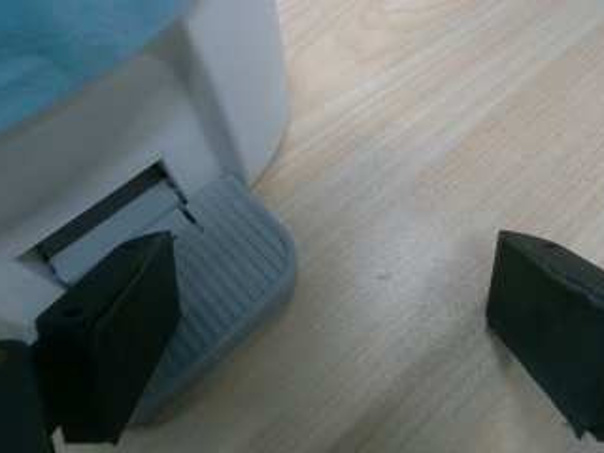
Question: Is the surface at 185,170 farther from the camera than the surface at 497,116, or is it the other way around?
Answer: the surface at 497,116

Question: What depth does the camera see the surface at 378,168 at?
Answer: 136 mm

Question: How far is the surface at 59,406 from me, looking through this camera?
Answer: 62 mm

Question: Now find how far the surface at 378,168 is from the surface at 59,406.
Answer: 107 mm

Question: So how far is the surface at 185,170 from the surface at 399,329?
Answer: 72 mm

